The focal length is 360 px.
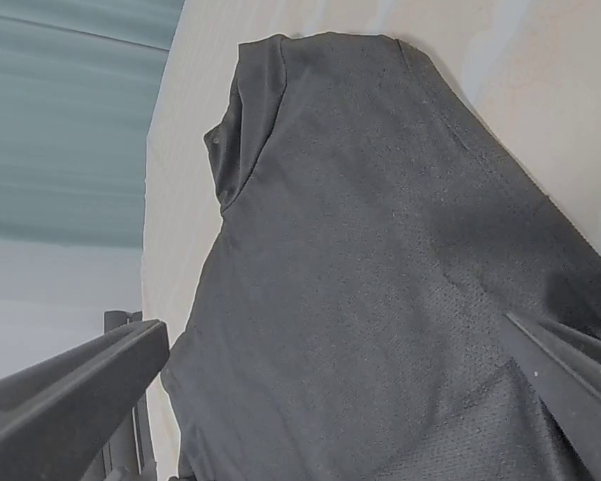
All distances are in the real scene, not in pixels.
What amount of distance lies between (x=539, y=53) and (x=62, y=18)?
1778 mm

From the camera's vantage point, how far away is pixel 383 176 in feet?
0.526

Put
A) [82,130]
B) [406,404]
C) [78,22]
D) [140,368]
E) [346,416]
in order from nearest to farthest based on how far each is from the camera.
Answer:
[140,368] < [406,404] < [346,416] < [78,22] < [82,130]

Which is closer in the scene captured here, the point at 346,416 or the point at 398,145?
the point at 398,145

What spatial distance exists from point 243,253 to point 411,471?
212 mm

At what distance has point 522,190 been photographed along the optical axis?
10.7 centimetres

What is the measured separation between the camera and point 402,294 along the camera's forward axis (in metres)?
0.153

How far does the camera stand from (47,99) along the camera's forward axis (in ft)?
4.915

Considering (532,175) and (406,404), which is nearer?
(532,175)

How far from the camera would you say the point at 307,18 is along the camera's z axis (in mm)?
239

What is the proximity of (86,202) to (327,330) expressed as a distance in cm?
243.9

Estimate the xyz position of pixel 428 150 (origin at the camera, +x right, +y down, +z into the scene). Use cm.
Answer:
(5.2, -3.4, 13.7)

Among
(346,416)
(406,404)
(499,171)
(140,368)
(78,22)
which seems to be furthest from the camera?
(78,22)

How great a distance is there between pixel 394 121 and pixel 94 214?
2580 millimetres

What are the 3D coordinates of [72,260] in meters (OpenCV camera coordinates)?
(-1.589, 0.209, 2.372)

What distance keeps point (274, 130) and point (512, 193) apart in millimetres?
189

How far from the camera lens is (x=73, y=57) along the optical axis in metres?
1.363

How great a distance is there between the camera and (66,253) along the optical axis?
2.374 m

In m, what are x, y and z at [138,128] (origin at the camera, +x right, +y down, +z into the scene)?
(-0.880, -0.562, 1.802)

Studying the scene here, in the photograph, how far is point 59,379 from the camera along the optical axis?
0.065m

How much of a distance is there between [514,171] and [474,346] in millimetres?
63

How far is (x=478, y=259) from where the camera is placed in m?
0.122

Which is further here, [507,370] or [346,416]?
[346,416]
